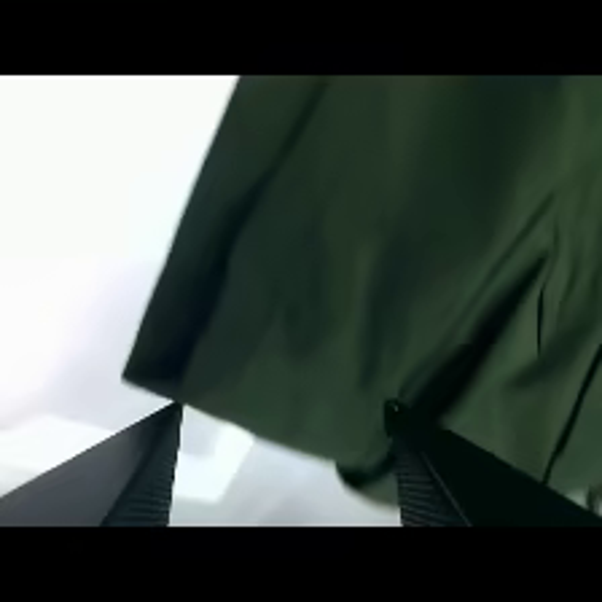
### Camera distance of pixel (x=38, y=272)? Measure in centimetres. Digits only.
15

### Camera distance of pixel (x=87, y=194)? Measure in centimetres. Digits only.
15

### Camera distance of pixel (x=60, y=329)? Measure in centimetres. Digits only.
15

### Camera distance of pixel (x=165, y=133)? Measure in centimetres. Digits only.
16

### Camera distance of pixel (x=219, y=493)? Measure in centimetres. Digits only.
20

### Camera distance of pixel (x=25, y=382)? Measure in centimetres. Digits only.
15

